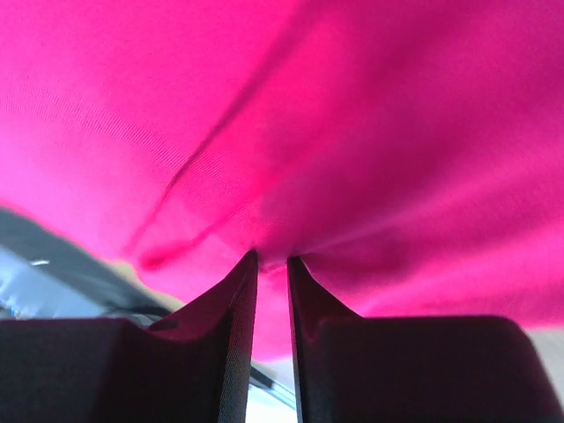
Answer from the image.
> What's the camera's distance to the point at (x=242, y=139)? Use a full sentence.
From the lens, the point at (x=242, y=139) is about 0.122 meters away.
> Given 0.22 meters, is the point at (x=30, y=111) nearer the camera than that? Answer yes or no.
yes
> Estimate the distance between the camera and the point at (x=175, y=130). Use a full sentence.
The estimated depth of the point at (x=175, y=130) from the camera is 0.127 meters.
